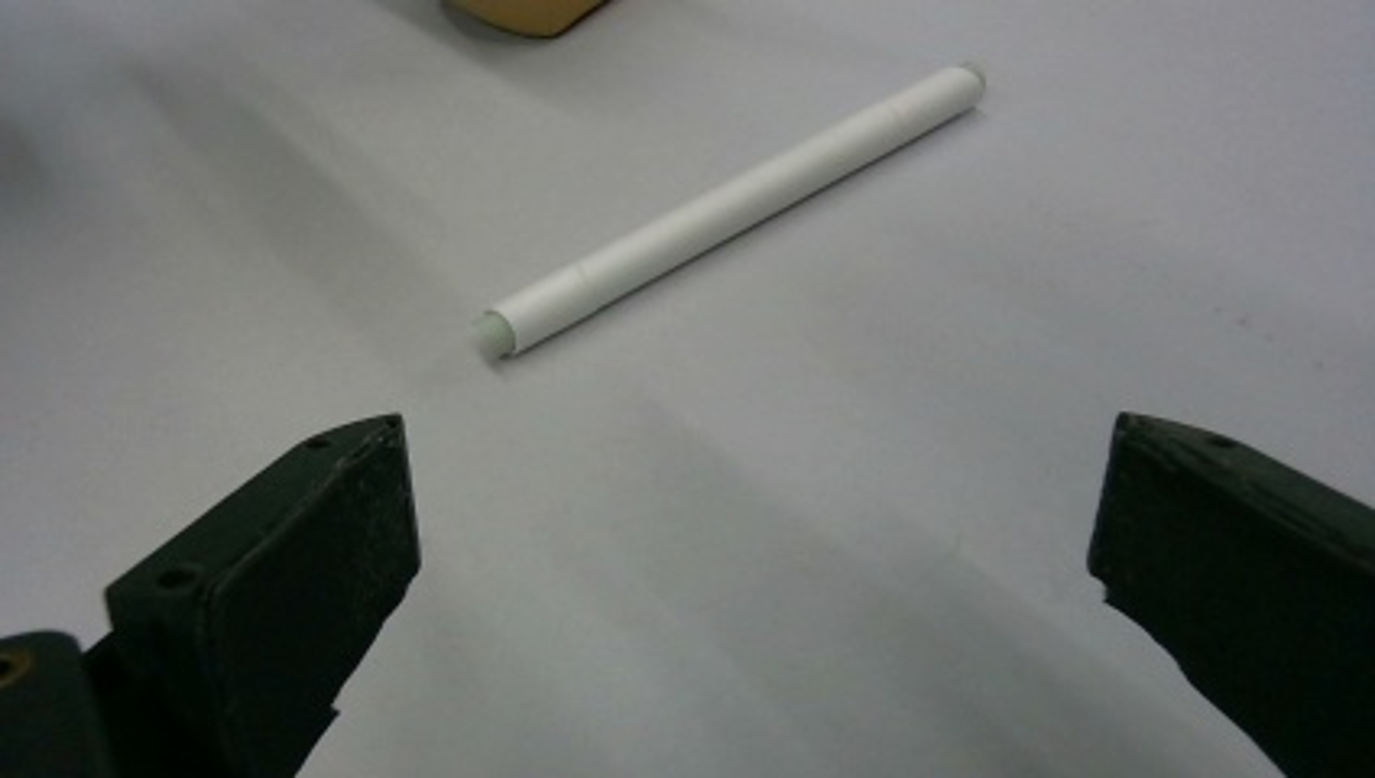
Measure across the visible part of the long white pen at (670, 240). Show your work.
Real size ≈ 14.3 cm
Opposite edges: (481, 342), (979, 76)
Size in the image = √((979 - 481)² + (342 - 76)²) = 565 px
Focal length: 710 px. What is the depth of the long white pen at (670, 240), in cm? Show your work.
Depth = focal length × real size / size in the image = 710 × 14.3 / 565 = 18.0 cm
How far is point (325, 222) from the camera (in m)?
0.204
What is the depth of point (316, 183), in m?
0.214
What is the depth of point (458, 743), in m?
0.125
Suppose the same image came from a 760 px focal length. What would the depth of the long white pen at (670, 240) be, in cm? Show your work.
Depth = focal length × real size / size in the image = 760 × 14.3 / 565 = 19.2 cm
